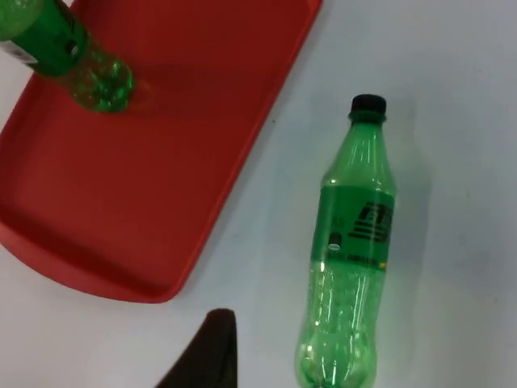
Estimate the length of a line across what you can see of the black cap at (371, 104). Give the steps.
Physical span ~ 2.8 cm
Endpoints: (352, 102), (386, 106)
Apparent span = sqrt((386 - 352)**2 + (106 - 102)**2) = 34 px
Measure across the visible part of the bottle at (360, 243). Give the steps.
Physical span ~ 5.7 cm
Endpoints: (314, 238), (388, 246)
Apparent span = sqrt((388 - 314)**2 + (246 - 238)**2) = 74 px
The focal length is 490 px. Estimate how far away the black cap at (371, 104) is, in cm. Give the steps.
Distance from the camera = focal length * physical span / apparent span = 490 * 2.8 / 34 = 40.4 cm
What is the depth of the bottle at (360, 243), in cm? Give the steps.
Distance from the camera = focal length * physical span / apparent span = 490 * 5.7 / 74 = 37.7 cm
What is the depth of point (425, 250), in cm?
41.8
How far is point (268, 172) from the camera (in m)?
0.463
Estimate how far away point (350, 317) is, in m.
0.373
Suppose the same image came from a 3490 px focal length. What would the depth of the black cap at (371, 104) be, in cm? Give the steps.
Distance from the camera = focal length * physical span / apparent span = 3490 * 2.8 / 34 = 287.4 cm
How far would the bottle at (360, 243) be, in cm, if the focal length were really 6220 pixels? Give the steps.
Distance from the camera = focal length * physical span / apparent span = 6220 * 5.7 / 74 = 479.1 cm
